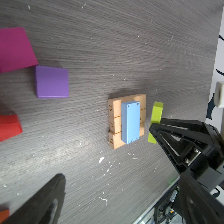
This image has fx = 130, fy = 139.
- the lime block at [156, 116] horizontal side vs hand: Right.
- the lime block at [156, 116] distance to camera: 7.9 inches.
